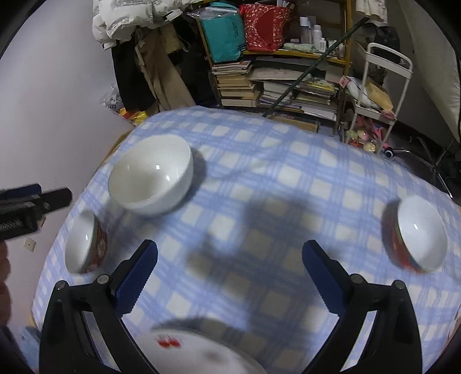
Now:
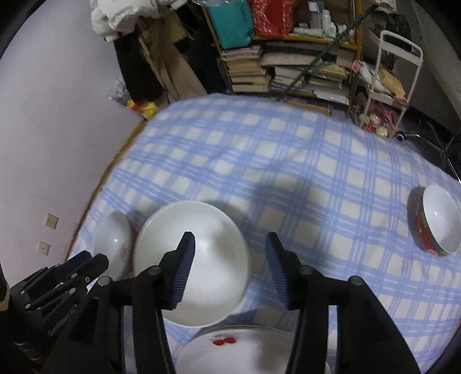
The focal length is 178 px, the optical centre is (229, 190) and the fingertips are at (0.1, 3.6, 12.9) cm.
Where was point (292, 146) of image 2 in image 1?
[256, 157]
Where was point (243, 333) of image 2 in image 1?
[187, 339]
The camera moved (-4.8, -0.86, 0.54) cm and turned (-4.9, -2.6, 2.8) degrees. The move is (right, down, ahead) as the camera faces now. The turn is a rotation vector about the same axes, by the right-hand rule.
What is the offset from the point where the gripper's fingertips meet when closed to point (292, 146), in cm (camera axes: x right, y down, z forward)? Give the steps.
Same point in image 1: (256, 157)
Lens distortion: too large to triangulate
Depth by eye ≈ 26.3 cm
Right of the camera ≈ 9.8 cm
Down from the camera ≈ -7.0 cm
From the fingertips = (right, down, depth) - fingertips = (9.8, -7.0, 26.3) - (0.1, 3.6, 12.9) = (9.7, -10.6, 13.4) cm
Between the fingers? no
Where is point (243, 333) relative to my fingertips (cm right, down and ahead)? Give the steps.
Same point in image 1: (187, 339)
Lens distortion: too large to triangulate
Depth by eye ≈ 14.7 cm
Right of the camera ≈ 1.5 cm
Down from the camera ≈ 15.6 cm
From the fingertips = (right, down, depth) - fingertips = (1.5, 15.6, 14.7) - (0.1, 3.6, 12.9) = (1.4, 12.0, 1.8) cm
Between the fingers? no
